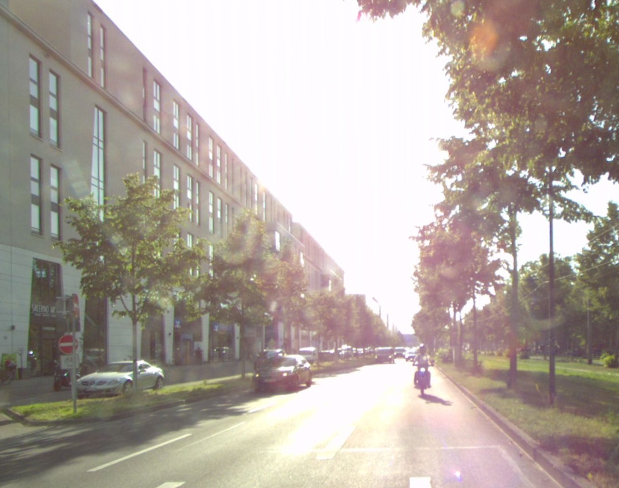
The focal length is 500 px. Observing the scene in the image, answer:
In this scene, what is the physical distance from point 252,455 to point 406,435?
9.85 ft

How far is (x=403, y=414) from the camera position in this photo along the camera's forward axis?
475 inches

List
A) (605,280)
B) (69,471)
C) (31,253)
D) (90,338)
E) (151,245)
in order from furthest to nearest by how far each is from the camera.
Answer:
(90,338) → (31,253) → (605,280) → (151,245) → (69,471)

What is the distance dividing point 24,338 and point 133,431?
22838mm

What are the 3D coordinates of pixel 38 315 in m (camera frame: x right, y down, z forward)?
(-15.12, 4.56, 32.96)

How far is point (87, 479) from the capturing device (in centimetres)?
731

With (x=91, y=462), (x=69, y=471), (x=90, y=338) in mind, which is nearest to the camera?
(x=69, y=471)

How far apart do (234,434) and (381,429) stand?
10.0 feet

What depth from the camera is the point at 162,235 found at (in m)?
16.9

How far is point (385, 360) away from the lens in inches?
2244

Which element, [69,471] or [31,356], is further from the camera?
[31,356]

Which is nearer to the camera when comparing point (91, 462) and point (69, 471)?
point (69, 471)

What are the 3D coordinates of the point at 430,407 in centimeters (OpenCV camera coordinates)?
(341, 451, 1317)

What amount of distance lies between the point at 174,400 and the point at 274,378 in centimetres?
446

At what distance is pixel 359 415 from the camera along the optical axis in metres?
12.3

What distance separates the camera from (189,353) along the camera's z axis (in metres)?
50.8

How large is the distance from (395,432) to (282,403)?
733 centimetres

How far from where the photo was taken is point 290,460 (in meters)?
7.56

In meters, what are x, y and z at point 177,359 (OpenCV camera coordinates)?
(-11.52, 10.90, 48.79)

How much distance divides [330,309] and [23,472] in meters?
37.1

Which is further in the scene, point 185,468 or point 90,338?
point 90,338

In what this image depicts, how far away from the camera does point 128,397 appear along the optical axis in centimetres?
1673

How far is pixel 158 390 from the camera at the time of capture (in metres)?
20.1
